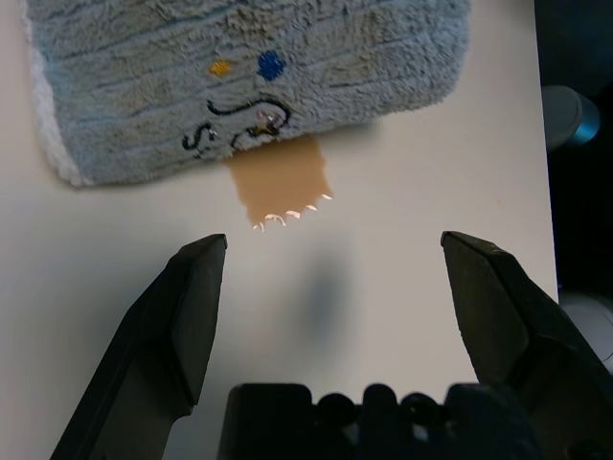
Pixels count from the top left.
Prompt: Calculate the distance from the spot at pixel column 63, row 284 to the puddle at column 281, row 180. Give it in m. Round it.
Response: Approximately 0.10 m.

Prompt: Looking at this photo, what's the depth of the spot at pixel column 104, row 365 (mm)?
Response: I'd say 71 mm.

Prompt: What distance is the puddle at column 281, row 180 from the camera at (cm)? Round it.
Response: 18 cm or so.

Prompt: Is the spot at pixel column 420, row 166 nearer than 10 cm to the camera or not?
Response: No

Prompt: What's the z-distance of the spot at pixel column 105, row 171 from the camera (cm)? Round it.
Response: Roughly 16 cm from the viewpoint.

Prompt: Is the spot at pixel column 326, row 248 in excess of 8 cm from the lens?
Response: Yes

